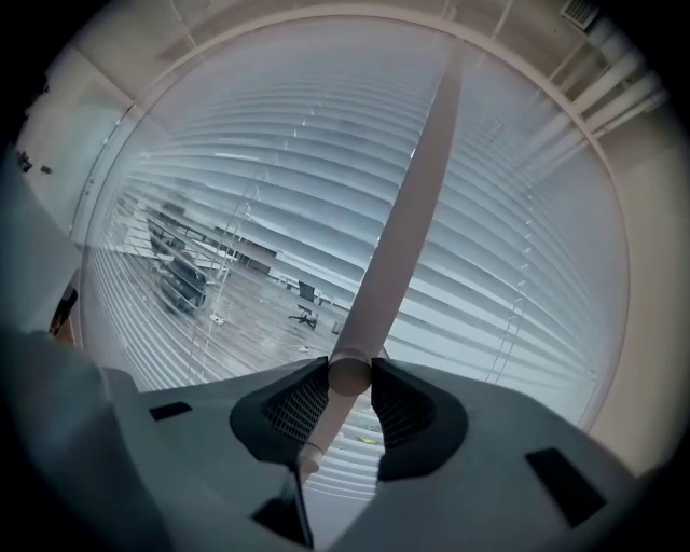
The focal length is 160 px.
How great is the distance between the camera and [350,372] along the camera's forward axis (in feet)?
0.299

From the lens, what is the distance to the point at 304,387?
7.3 cm

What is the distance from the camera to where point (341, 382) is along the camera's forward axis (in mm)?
92

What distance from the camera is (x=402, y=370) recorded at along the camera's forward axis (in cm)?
7.7

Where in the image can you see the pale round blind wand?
[349,374]
